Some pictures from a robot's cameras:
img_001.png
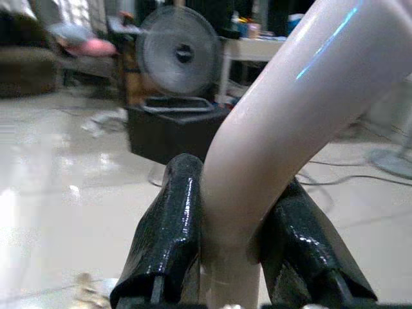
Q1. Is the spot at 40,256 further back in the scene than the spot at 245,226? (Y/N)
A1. Y

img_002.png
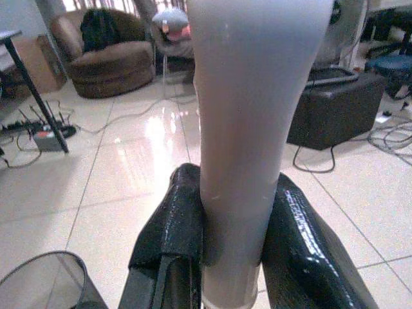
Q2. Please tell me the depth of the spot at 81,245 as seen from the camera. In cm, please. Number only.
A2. 93.5

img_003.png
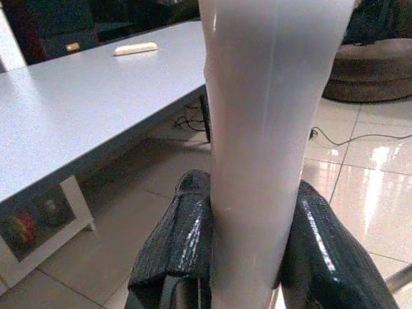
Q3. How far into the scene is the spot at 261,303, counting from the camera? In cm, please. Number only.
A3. 8.3

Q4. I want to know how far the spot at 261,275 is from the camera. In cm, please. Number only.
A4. 7.5

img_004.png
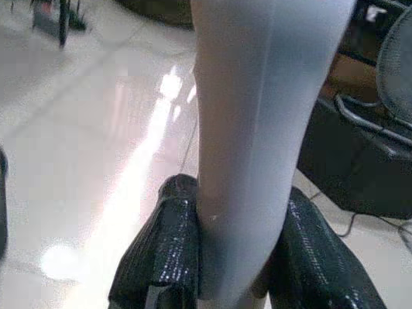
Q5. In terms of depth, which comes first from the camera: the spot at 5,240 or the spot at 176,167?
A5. spot at 5,240

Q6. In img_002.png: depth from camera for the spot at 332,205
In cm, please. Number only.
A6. 96.5

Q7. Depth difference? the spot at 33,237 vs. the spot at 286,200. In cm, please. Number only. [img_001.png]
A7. 86.9

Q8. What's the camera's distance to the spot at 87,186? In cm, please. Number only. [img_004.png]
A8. 85.8

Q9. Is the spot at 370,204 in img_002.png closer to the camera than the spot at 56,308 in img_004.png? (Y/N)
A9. N

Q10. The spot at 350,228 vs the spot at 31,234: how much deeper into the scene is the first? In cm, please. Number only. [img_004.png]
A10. 37.5

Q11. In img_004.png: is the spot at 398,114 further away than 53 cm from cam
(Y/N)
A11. Y

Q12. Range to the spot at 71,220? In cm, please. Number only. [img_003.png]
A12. 110.7

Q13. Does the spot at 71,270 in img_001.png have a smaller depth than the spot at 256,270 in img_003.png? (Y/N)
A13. N

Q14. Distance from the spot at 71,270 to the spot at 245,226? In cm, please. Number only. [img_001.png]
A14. 96.7

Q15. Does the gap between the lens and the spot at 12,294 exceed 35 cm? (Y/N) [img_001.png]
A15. Y

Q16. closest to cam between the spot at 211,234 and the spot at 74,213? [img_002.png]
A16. spot at 211,234

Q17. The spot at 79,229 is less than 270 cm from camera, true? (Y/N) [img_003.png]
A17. Y

